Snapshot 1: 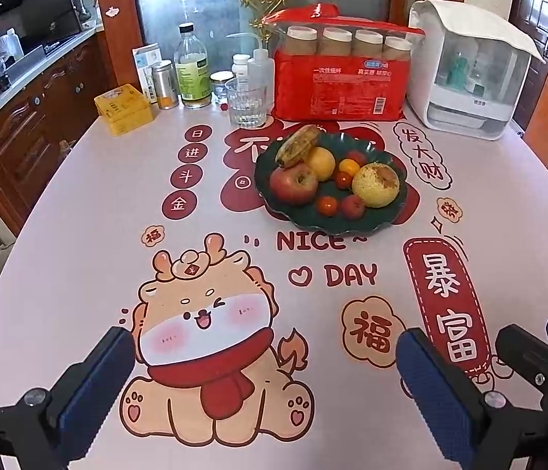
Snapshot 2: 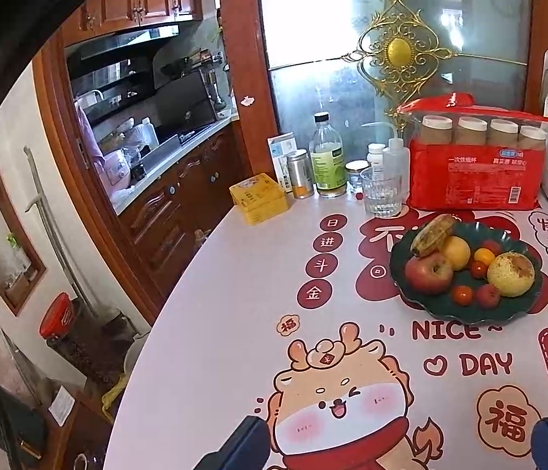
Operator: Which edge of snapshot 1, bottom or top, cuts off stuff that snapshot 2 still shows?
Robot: top
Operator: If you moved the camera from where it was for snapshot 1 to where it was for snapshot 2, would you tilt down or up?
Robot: up
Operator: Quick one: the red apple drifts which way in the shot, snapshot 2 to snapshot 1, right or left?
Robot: left
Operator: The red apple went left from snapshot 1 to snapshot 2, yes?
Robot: no
